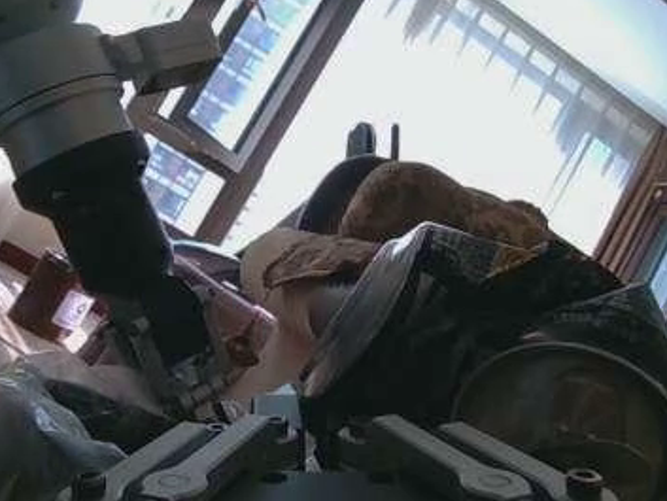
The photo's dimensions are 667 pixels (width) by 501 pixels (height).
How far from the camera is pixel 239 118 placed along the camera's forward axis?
3.712 m

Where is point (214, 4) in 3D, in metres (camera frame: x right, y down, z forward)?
(-0.592, -1.213, 3.578)

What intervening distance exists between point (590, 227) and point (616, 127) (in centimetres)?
56.4

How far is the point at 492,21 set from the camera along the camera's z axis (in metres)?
3.824

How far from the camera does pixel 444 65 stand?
3.784 metres

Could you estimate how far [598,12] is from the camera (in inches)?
131.45

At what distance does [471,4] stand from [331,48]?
746 mm

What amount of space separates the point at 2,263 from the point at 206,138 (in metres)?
1.127

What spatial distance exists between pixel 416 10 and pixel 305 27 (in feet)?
1.846

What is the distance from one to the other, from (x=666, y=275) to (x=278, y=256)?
2.772 m

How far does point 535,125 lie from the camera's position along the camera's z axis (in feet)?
12.948

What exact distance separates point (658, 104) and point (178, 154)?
7.973 feet

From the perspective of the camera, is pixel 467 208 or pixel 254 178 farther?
pixel 254 178

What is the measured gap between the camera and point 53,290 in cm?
237.2

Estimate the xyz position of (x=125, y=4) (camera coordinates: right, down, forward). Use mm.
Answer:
(-1001, -1182, 3448)

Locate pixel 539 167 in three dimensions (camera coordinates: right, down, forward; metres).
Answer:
(1.070, -0.439, 3.967)

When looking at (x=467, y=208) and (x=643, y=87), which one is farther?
(x=643, y=87)

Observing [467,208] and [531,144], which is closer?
[467,208]

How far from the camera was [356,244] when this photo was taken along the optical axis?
1309 millimetres

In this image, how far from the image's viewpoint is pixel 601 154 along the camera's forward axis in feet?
13.295

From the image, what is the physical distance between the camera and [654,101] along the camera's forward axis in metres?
3.823
